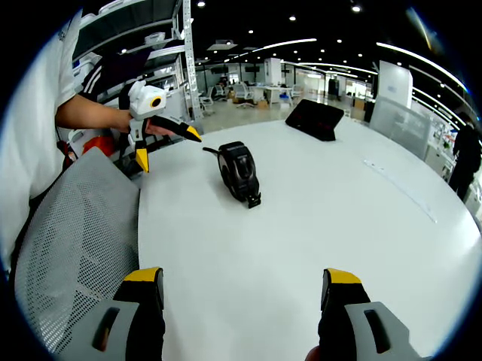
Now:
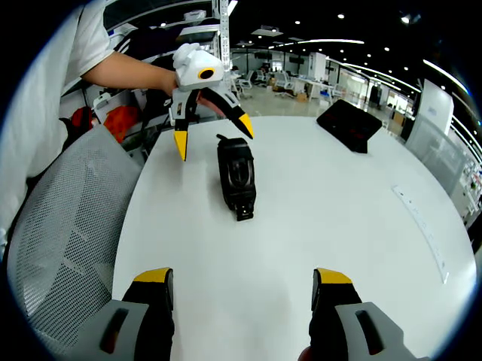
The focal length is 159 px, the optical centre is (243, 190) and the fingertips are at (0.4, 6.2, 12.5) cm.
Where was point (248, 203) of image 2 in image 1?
[254, 192]
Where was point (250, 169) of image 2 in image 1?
[252, 163]
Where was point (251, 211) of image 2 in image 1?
[258, 198]
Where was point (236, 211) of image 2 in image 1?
[247, 200]
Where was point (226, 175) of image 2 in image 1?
[233, 171]
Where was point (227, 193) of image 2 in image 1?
[235, 187]
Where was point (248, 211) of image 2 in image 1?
[256, 198]
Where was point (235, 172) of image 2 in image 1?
[242, 166]
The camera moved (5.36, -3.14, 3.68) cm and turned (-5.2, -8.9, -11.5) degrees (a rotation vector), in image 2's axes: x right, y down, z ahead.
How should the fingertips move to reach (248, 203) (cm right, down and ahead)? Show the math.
Same point in image 1: (254, 192)
Lens distortion: small
Without the rotation = (254, 192) rotated by (5.2, 8.9, 11.5) degrees = (280, 182)
Parallax in x = 280 − 248 = 32 px
Pixels from centre = 280 − 243 = 37 px
Depth = (focal length × move right − pixels from centre × move ahead) ÷ parallax = (159 × 5.36 − 37 × 3.68) ÷ 32 = (852.24 − 136.16) ÷ 32 = 716.08 ÷ 32 = 22.4 cm
Right of the camera = (x − centre x) × depth ÷ focal length = (248 − 243) × 22.4 ÷ 159 = 0.7 cm
Down from the camera = (y − centre y) × depth ÷ focal length = (203 − 190) × 22.4 ÷ 159 = 1.8 cm
Offset = (right, down, depth) − fingertips = (0.7, 1.8, 22.4) − (0.4, 6.2, 12.5) = (0.3, -4.4, 9.9) cm
Between the fingers? no
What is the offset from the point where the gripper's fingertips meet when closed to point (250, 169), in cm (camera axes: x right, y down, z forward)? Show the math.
Same point in image 1: (252, 163)
Lens distortion: small
Without the rotation = (252, 163) rotated by (5.2, 8.9, 11.5) degrees = (284, 152)
Parallax in x = 284 − 250 = 34 px
Pixels from centre = 284 − 243 = 41 px
Depth = (focal length × move right − pixels from centre × move ahead) ÷ parallax = (159 × 5.36 − 41 × 3.68) ÷ 34 = (852.24 − 150.88) ÷ 34 = 701.36 ÷ 34 = 20.6 cm
Right of the camera = (x − centre x) × depth ÷ focal length = (250 − 243) × 20.6 ÷ 159 = 0.9 cm
Down from the camera = (y − centre y) × depth ÷ focal length = (169 − 190) × 20.6 ÷ 159 = -2.7 cm
Offset = (right, down, depth) − fingertips = (0.9, -2.7, 20.6) − (0.4, 6.2, 12.5) = (0.5, -8.9, 8.1) cm
Between the fingers? no
